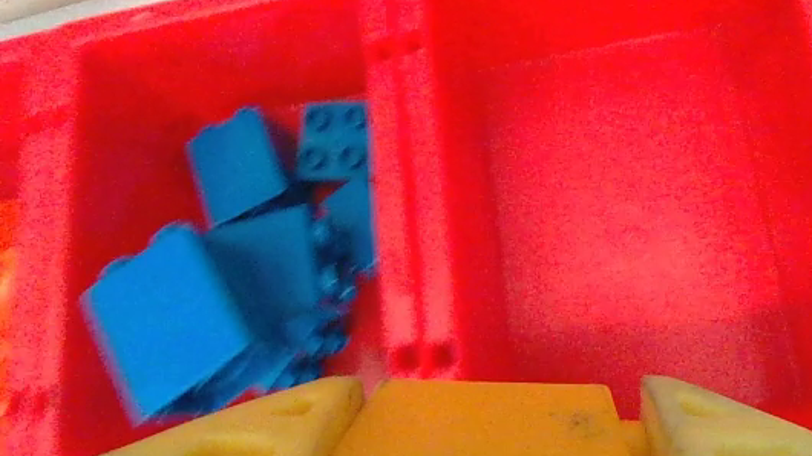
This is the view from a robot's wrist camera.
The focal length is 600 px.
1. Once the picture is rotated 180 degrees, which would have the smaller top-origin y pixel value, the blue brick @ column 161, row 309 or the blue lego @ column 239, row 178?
the blue brick
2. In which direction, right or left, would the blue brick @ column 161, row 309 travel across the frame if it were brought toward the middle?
right
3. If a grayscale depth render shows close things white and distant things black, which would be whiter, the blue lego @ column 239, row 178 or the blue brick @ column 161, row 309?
the blue brick
